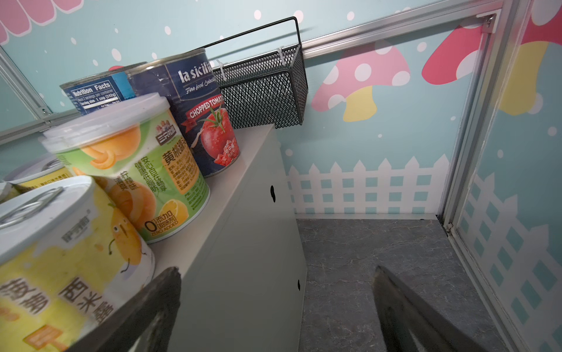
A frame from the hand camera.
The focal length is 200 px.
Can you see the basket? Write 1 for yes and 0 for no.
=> 1
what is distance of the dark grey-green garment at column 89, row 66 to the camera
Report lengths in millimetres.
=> I can't spot any dark grey-green garment.
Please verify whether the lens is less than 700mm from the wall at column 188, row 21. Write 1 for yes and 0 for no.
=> 1
